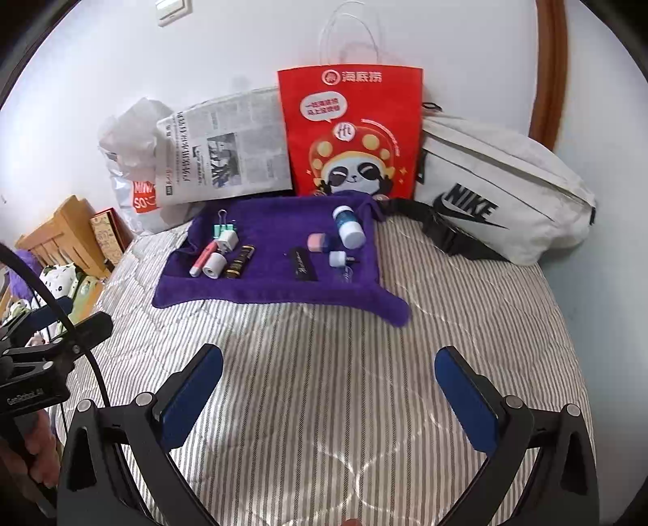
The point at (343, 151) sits 38.7 centimeters from the camera.
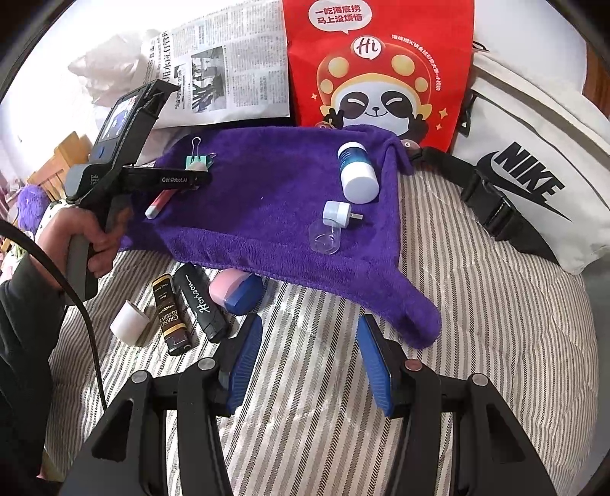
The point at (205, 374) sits 6.9 centimeters from the camera.
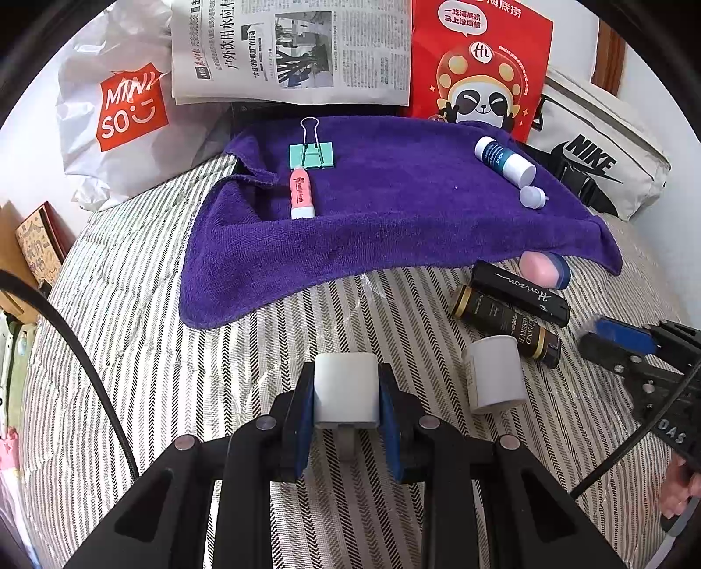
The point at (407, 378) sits 12.6 centimeters from the camera.
